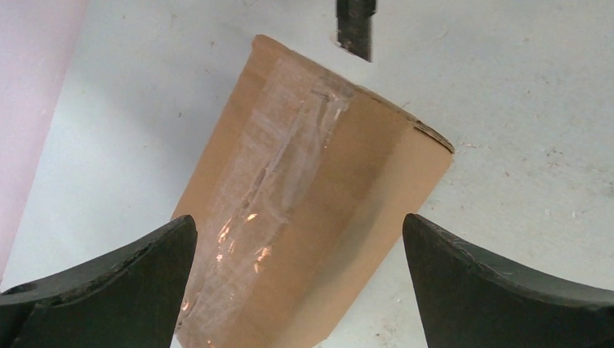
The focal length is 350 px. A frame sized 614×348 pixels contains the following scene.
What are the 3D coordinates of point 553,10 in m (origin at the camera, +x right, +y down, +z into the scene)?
(0.156, -0.104, 0.223)

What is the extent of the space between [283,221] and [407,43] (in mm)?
178

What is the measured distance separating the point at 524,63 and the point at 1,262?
0.761 m

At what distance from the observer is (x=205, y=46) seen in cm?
36.7

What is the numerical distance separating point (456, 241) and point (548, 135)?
6.29 inches

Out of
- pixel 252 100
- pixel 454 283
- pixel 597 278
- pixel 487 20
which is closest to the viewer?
pixel 454 283

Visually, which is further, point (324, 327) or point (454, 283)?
point (324, 327)

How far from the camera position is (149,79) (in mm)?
409

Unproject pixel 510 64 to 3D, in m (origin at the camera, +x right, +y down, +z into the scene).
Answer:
(0.135, -0.073, 0.233)

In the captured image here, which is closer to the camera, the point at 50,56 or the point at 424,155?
the point at 424,155

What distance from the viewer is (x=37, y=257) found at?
0.518 m

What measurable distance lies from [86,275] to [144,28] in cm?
41.2

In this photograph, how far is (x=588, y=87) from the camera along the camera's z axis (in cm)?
21.3

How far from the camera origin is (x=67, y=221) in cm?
48.3

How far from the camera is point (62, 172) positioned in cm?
49.2

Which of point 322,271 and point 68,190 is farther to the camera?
point 68,190

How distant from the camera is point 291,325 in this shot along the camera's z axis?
0.170 metres

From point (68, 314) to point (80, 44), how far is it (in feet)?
1.749

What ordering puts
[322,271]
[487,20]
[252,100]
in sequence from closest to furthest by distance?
[322,271]
[252,100]
[487,20]

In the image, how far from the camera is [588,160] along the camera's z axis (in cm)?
21.2

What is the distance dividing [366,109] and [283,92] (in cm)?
4.4

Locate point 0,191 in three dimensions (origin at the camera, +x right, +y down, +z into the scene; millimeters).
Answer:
(-455, 26, 511)

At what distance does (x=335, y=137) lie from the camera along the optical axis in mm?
158
